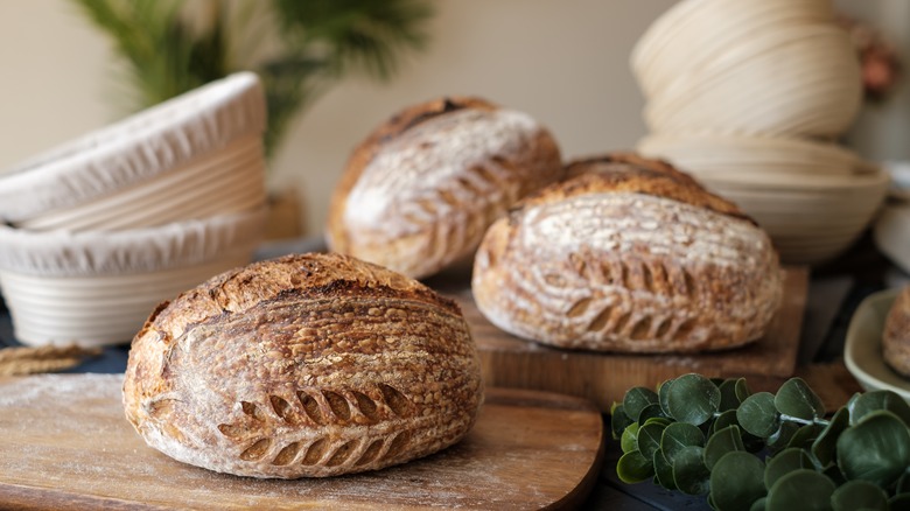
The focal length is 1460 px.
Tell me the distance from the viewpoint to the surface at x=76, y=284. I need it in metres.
Close to 1.303 metres.
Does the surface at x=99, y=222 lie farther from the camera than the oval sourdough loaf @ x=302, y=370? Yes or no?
Yes.
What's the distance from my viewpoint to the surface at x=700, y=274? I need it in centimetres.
Around 113.1 centimetres.
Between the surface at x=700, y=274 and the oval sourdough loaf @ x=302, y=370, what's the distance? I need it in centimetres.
Roughly 34.9 centimetres in a straight line.
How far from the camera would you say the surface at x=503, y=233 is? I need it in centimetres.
About 120.7 centimetres from the camera.
